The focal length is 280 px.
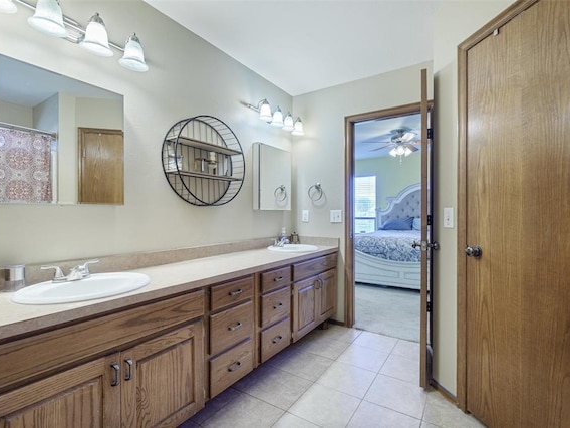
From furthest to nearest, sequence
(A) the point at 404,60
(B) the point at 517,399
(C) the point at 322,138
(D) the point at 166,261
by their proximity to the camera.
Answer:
(C) the point at 322,138 → (A) the point at 404,60 → (D) the point at 166,261 → (B) the point at 517,399

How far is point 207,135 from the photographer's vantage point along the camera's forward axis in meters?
2.26

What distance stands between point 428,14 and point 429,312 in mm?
2051

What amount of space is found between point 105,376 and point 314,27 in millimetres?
2400

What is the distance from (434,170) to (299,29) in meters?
1.43

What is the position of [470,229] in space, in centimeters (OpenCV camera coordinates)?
(105, 9, 154)

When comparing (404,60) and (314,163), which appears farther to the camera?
(314,163)

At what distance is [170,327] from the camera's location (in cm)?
135

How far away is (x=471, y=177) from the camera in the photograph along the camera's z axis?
1.53 meters

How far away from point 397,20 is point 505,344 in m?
2.15

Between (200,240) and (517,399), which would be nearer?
(517,399)

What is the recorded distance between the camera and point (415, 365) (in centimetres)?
209

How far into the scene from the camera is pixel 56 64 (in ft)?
4.90

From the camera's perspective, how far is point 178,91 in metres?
2.05

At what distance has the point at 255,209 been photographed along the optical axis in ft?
8.83

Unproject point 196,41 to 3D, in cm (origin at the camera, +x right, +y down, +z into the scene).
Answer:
(-67, -132, 218)

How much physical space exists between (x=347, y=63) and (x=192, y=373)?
265 centimetres

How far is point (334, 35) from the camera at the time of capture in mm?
2152

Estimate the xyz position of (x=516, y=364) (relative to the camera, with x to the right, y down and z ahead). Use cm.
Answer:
(111, 72, 129)

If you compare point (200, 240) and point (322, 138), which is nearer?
point (200, 240)

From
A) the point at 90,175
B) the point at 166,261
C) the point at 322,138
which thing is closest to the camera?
the point at 90,175

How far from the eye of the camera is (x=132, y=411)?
1.21m

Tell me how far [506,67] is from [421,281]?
4.17 ft
